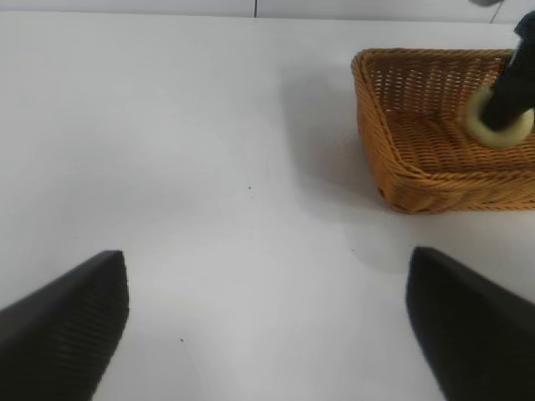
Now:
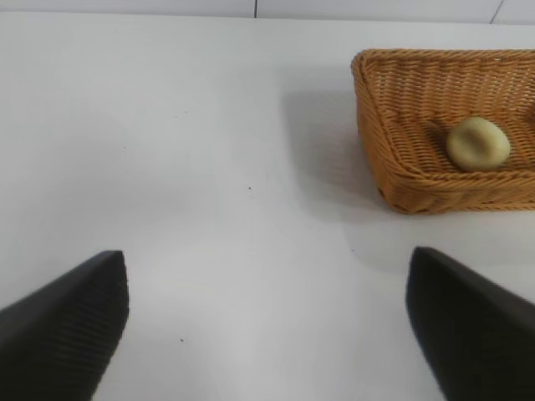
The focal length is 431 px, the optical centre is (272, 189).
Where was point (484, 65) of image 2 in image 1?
[484, 65]
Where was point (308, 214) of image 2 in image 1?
[308, 213]
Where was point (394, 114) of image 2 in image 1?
[395, 114]
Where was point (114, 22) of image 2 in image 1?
[114, 21]
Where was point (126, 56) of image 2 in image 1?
[126, 56]
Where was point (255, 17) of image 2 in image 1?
[255, 16]
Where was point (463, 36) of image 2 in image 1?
[463, 35]
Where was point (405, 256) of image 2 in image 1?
[405, 256]
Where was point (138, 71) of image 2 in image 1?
[138, 71]
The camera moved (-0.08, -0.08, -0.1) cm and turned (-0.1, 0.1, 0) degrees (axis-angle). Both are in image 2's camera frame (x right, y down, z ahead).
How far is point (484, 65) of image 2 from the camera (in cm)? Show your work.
Match in image 1: (484, 65)
Lens distortion: small
Corrected for the turn = (484, 65) rotated by (0.1, -0.1, 0) degrees = (483, 64)
Disparity in x = 483 - 484 = -1 px, too small to triangulate
Depth: about 49.8 cm
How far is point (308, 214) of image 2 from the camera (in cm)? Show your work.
Match in image 1: (308, 213)
Lens distortion: small
Corrected for the turn = (308, 213) rotated by (0.1, -0.1, 0) degrees = (307, 212)
Disparity in y = 212 - 214 = -2 px, too small to triangulate
Depth: about 43.2 cm
